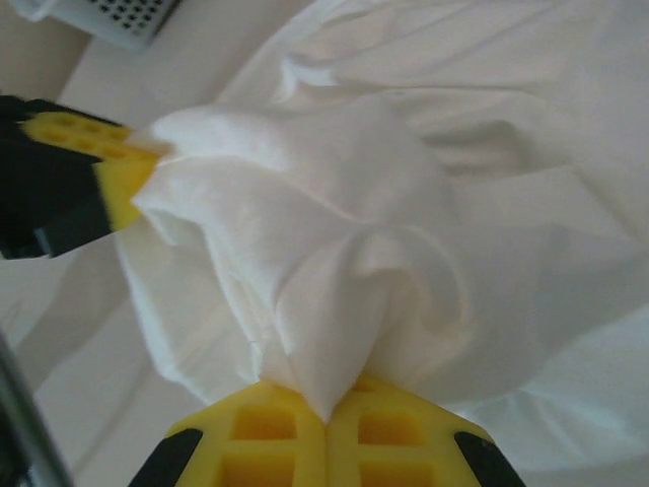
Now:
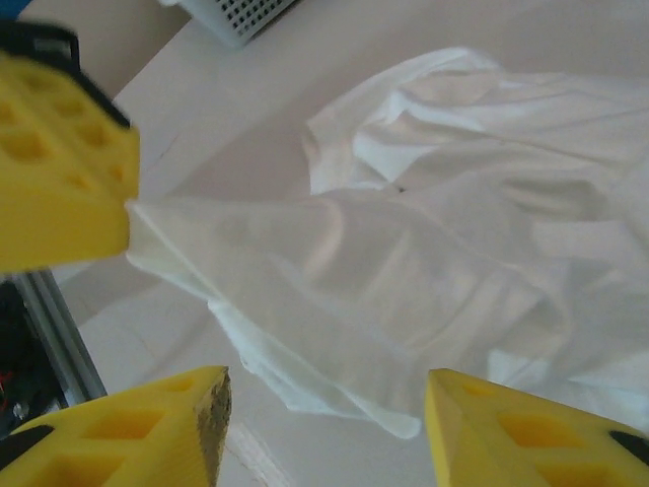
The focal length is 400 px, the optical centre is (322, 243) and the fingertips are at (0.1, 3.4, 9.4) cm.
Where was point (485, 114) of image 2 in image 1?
[384, 57]
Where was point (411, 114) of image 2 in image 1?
[306, 82]
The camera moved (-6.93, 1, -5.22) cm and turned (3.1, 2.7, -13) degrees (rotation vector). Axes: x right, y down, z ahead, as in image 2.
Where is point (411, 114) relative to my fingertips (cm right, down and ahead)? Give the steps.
Match in image 1: (306, 82)
Lens distortion: small
Without the rotation = (306, 82) rotated by (-3.1, -2.7, 13) degrees = (321, 105)
Shift in x = 321 − 411 = -90 px
Pixels from centre = 321 − 322 = -1 px
Depth = (focal length × move right − pixels from centre × move ahead) ÷ shift = (400 × (-6.93) − (-1) × (-5.22)) ÷ (-90) = (-2772 − 5.22) ÷ (-90) = -2777.22 ÷ (-90) = 30.9 cm
Right of the camera = (x − centre x) × depth ÷ focal length = (411 − 322) × 30.9 ÷ 400 = 6.9 cm
Down from the camera = (y − centre y) × depth ÷ focal length = (114 − 243) × 30.9 ÷ 400 = -10.0 cm
From the fingertips = (right, down, depth) − fingertips = (6.9, -10.0, 30.9) − (0.1, 3.4, 9.4) = (6.8, -13.4, 21.5) cm
Is that point where the fingertips would close? no
